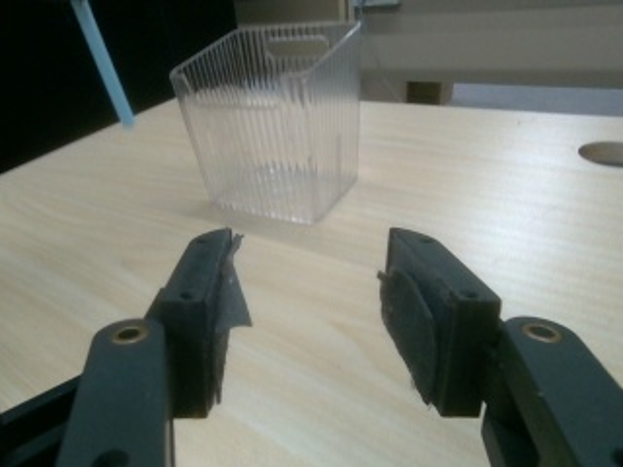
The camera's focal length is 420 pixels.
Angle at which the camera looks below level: 34 deg
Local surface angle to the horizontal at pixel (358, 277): 0 deg
